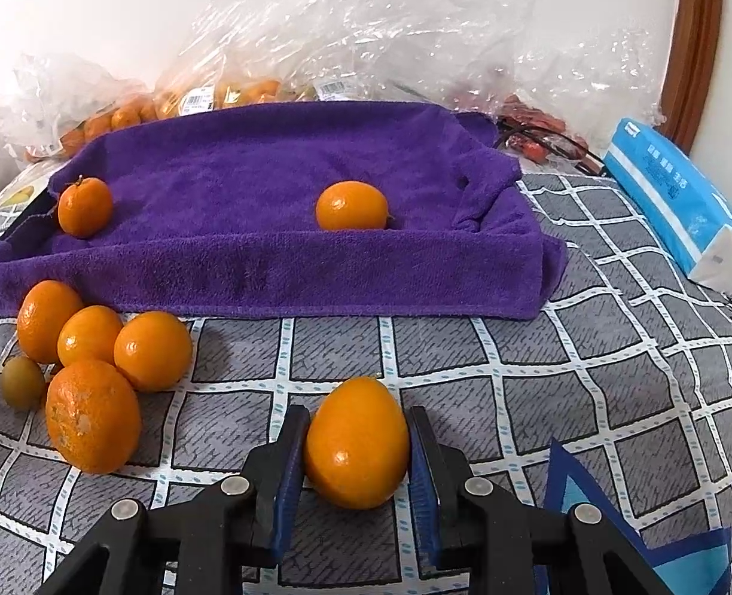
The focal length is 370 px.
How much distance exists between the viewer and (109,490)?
0.095 metres

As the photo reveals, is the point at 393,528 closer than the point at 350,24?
Yes

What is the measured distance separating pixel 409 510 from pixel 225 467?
63mm

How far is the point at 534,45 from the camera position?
360 mm

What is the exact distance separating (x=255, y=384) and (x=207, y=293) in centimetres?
4.6

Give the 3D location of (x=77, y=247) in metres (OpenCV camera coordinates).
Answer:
(-0.188, -0.037, 0.186)

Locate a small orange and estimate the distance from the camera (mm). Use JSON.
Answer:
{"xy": [357, 442], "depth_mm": 94}

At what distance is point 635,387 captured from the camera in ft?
0.413

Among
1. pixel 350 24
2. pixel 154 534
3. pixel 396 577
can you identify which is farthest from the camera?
pixel 350 24

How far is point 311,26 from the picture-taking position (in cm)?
32.4

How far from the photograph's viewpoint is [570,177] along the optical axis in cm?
26.8

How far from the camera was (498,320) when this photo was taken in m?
0.161

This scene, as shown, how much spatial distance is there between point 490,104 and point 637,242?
19.1cm

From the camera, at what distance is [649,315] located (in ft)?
0.525

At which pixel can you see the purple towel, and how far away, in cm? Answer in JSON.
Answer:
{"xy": [290, 179], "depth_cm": 24.0}

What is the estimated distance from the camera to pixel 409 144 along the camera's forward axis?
27.8 cm

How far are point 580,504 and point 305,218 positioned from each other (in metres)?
0.189

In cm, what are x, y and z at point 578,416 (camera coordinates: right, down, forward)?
(8.5, 4.5, 12.3)

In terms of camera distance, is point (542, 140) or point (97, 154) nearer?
point (97, 154)
